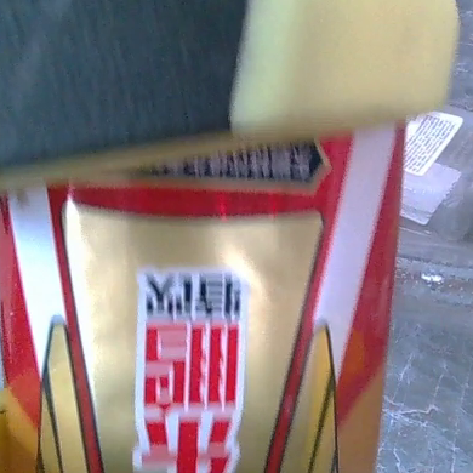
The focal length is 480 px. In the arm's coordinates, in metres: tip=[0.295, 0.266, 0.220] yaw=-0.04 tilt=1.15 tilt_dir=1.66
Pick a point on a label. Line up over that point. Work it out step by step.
Label: pixel (191, 371)
Where the gripper would land: (282, 412)
Gap right in the picture ≈ -0.002 m
Gap up in the picture ≈ -0.006 m (measured parallel to the ground, though from here the point appears above the landing spot)
Picture right, in the arm's axes = (cos(yaw), sin(yaw)) = (cos(-0.04), sin(-0.04)) = (0.999, -0.040)
Picture up, in the arm's axes = (-sin(yaw), cos(yaw)) = (0.040, 0.999)
Move = gap right · picture right + gap up · picture up = -0.002 · (0.999, -0.040) + (-0.006) · (0.040, 0.999) = (-0.002, -0.006) m
New position = tip + move = (0.295, 0.266) + (-0.002, -0.006) = (0.293, 0.260) m
Distance to move = √((-0.002)² + (-0.006)²) = 0.006 m
Lined up already (within 0.02 m)? 0.006 < 0.02, so yes
